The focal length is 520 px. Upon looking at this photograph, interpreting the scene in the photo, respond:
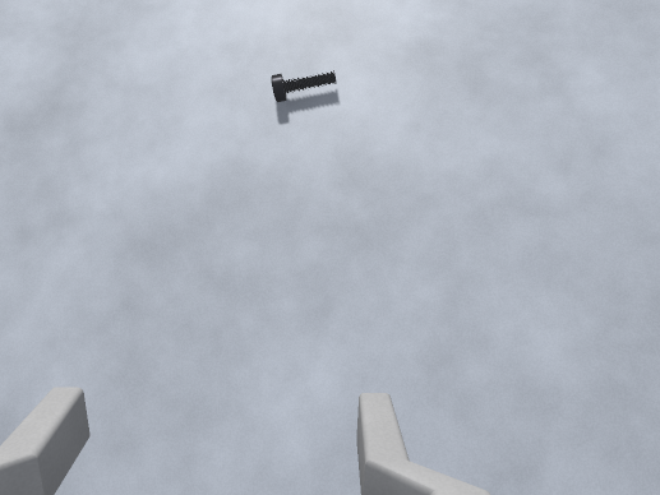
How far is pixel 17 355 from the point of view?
0.27 m

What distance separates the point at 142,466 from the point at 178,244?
0.11 metres

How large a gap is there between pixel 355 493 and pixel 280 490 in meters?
0.03

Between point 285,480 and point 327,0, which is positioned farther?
point 327,0

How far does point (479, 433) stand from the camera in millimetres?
234

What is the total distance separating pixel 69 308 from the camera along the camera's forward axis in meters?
0.27

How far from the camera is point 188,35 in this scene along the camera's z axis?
32.2cm

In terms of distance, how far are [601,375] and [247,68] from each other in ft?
0.82

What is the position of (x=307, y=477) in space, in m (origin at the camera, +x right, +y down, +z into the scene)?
(-0.010, 0.101, 0.235)

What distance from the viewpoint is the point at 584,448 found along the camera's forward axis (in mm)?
228

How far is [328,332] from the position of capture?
254mm

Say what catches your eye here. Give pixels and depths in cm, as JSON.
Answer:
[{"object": "bolt", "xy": [299, 84], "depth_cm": 29.0}]

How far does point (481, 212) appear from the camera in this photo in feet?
0.87

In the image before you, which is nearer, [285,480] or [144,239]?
[285,480]

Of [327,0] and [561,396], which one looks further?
[327,0]

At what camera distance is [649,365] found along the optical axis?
0.23 m

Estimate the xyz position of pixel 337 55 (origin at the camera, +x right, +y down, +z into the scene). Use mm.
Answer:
(5, -114, 306)

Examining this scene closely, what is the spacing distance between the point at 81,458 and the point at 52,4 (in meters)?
0.28
